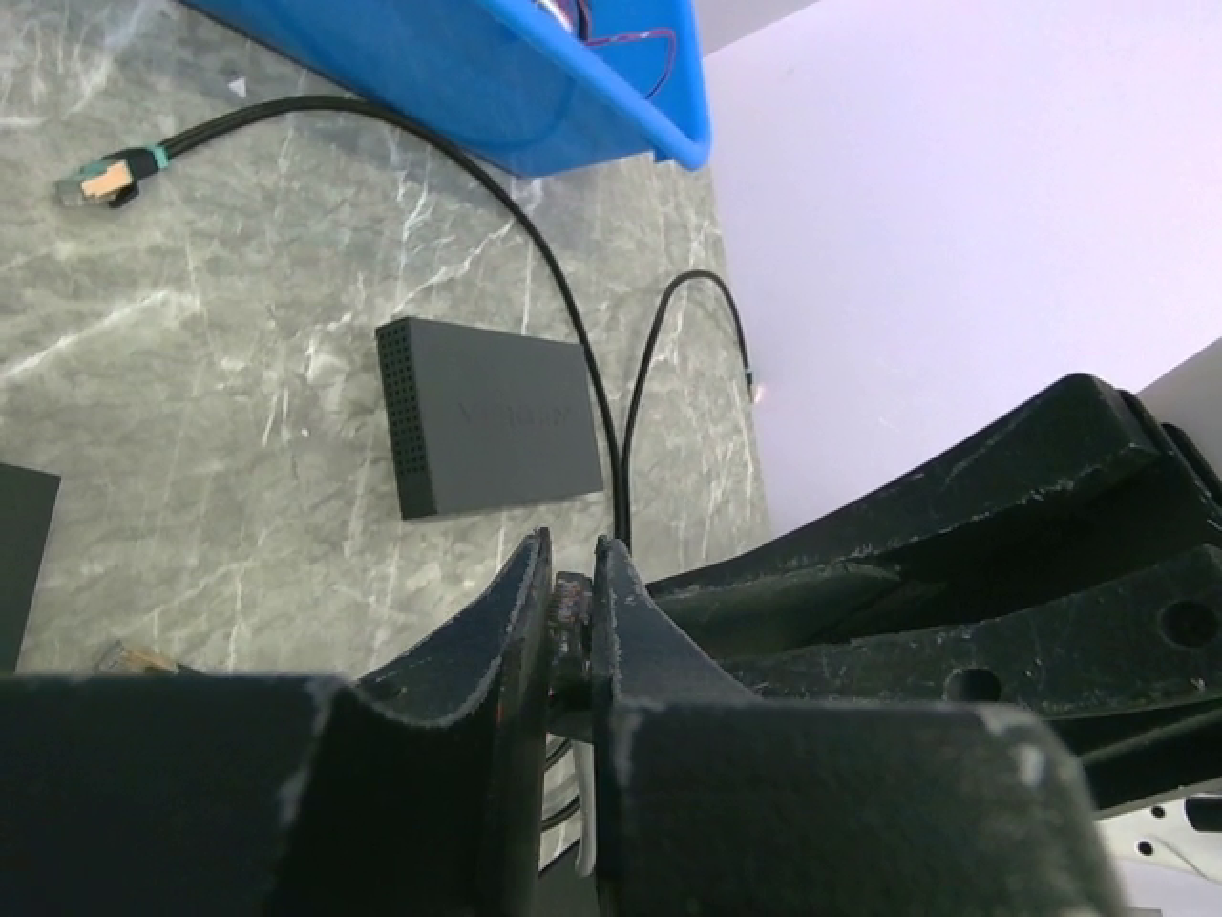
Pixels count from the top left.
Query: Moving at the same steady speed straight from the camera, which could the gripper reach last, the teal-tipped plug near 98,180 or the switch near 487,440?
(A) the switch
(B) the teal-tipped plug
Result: (A) the switch
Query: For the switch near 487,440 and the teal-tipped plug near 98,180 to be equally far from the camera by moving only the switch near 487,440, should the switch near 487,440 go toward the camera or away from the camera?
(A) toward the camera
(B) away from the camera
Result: (A) toward the camera
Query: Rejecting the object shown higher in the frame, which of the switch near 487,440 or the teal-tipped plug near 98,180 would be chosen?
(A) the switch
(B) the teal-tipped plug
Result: (A) the switch
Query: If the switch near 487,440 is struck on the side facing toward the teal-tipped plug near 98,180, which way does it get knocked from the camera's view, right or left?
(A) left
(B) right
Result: (B) right
